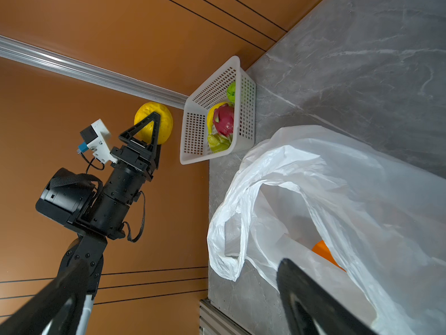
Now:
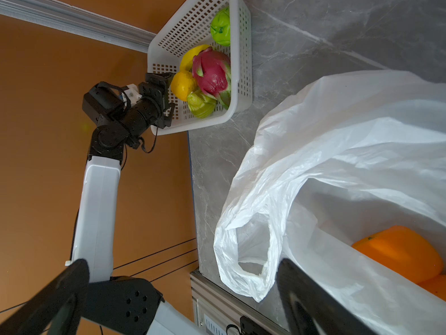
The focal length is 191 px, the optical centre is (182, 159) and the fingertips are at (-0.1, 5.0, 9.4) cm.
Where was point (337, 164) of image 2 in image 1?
[277, 175]
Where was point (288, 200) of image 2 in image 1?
[251, 199]
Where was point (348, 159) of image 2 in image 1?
[280, 171]
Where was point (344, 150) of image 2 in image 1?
[278, 166]
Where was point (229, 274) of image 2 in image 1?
[216, 261]
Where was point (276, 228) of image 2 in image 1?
[244, 219]
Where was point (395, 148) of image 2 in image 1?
[297, 163]
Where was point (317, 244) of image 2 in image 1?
[283, 245]
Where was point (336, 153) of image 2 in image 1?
[275, 169]
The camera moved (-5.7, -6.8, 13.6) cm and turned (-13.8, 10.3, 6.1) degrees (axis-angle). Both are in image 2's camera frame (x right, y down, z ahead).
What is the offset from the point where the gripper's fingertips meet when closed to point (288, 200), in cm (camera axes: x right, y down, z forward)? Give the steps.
Match in image 1: (251, 199)
Lens distortion: small
Corrected for the turn = (251, 199) rotated by (13.8, -10.3, -6.1) degrees = (215, 146)
Shift in x = 215 − 288 = -73 px
Pixels from centre = 215 − 182 = 33 px
Depth = (focal length × move right − pixels from centre × move ahead) / shift = (191 × (-5.7) − 33 × 13.6) / (-73) = (-1088.7 − 448.8) / (-73) = -1537.5 / (-73) = 21.1 cm
Right of the camera ≈ 11.8 cm
Down from the camera ≈ 4.2 cm
Offset = (right, down, depth) − fingertips = (11.8, 4.2, 21.1) − (-0.1, 5.0, 9.4) = (11.9, -0.8, 11.7) cm
Would the fingertips close on that exact spot? no
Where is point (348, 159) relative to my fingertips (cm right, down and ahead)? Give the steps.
Match in image 1: (280, 171)
Lens distortion: small
Corrected for the turn = (280, 171) rotated by (13.8, -10.3, -6.1) degrees = (240, 117)
Shift in x = 240 − 348 = -108 px
Pixels from centre = 240 − 182 = 58 px
Depth = (focal length × move right − pixels from centre × move ahead) / shift = (191 × (-5.7) − 58 × 13.6) / (-108) = (-1088.7 − 788.8) / (-108) = -1877.5 / (-108) = 17.4 cm
Right of the camera = (x − centre x) × depth / focal length = (348 − 182) × 17.4 / 191 = 15.1 cm
Down from the camera = (y − centre y) × depth / focal length = (159 − 159) × 17.4 / 191 = 0.0 cm
Offset = (right, down, depth) − fingertips = (15.1, 0.0, 17.4) − (-0.1, 5.0, 9.4) = (15.2, -5.0, 8.0) cm
Would the fingertips close on that exact spot? no
